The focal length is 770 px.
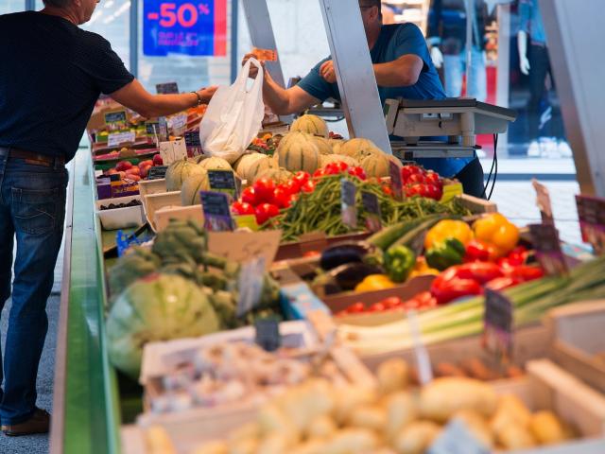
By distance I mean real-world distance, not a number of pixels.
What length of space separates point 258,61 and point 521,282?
93.3 inches

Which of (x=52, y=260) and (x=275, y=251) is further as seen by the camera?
(x=52, y=260)

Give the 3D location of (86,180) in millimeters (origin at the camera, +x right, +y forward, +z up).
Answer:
(-1654, 5867, 358)

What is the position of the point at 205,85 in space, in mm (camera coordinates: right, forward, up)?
(-1593, 12594, 2323)

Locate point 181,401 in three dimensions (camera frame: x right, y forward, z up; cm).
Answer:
(-20, 127, -29)

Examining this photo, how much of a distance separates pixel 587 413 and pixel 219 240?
1.14 meters

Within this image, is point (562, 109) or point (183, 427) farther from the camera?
point (562, 109)

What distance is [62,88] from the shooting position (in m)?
3.54

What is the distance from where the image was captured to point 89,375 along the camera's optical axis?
2.11 metres

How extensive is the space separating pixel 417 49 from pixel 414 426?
3.71 metres

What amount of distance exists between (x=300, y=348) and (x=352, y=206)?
3.33 ft

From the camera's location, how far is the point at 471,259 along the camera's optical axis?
217cm

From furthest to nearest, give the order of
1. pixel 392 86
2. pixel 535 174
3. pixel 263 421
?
pixel 535 174
pixel 392 86
pixel 263 421

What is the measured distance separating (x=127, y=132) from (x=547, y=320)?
448 cm

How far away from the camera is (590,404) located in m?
1.16

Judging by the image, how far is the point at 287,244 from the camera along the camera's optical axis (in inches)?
91.8

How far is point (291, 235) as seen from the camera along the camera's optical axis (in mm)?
2486

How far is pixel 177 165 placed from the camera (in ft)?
10.9

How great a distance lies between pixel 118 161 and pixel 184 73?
7720 mm

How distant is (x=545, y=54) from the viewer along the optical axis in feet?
42.8

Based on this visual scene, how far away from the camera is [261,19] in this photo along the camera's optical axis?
575 centimetres

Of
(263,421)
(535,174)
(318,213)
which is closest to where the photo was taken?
(263,421)

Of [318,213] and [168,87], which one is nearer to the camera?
[318,213]
